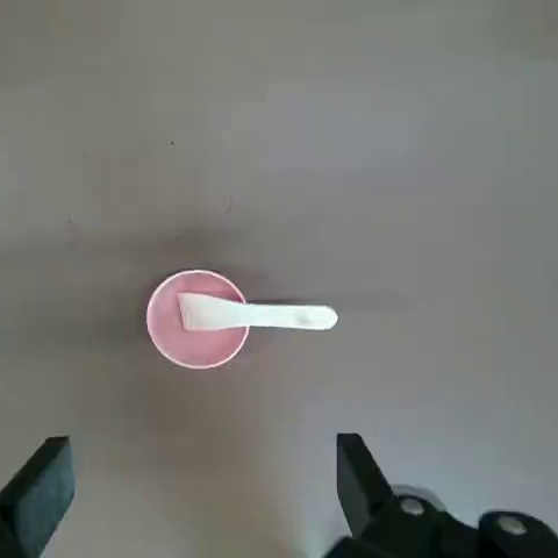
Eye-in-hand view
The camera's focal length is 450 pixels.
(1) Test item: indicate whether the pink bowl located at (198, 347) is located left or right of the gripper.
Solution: left
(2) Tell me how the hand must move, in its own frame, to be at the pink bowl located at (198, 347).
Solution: Left: 1.4 inches, down: 2.9 inches and forward: 15.6 inches
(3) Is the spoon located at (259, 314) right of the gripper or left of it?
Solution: right
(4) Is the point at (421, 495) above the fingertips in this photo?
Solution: No
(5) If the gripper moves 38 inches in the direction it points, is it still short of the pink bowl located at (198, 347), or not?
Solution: No
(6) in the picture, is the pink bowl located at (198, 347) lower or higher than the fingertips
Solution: Higher
